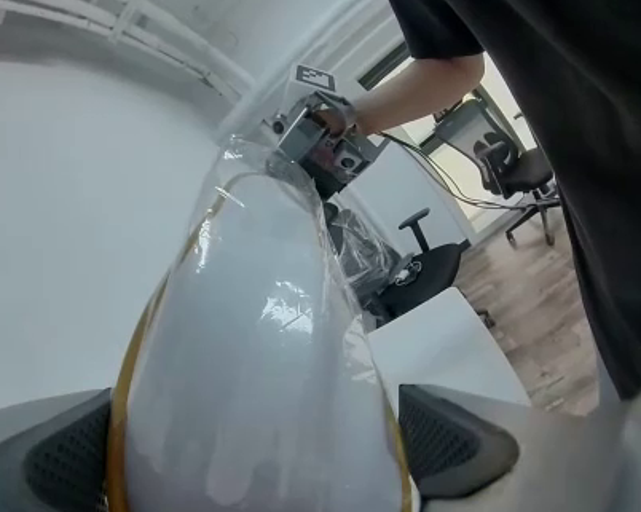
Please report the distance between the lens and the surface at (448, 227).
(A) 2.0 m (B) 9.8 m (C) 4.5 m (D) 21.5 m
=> A
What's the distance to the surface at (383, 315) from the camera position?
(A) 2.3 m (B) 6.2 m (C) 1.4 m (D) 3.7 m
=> C
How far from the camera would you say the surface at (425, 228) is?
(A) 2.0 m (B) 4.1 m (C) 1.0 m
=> A
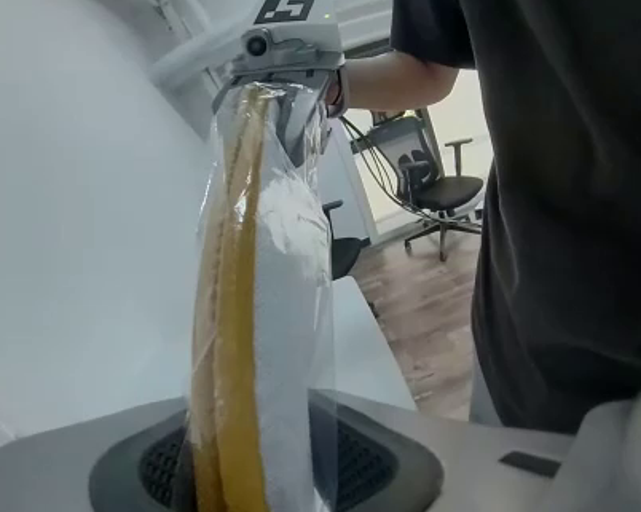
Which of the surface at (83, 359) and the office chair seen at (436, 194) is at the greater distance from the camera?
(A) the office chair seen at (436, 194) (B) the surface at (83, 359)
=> A
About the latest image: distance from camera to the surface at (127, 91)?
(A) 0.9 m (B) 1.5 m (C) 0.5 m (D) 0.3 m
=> A
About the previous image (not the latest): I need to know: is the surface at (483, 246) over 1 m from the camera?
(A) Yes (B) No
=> A
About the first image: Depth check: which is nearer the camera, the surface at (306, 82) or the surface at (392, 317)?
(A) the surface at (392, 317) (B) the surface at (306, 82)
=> B
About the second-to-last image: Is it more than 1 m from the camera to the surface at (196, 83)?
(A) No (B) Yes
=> B
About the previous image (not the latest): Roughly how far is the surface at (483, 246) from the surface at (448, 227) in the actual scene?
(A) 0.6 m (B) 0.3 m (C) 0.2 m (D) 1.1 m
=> B
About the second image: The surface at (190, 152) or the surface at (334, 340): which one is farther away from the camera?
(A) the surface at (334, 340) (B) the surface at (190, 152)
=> B
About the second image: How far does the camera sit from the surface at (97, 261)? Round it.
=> 0.5 m
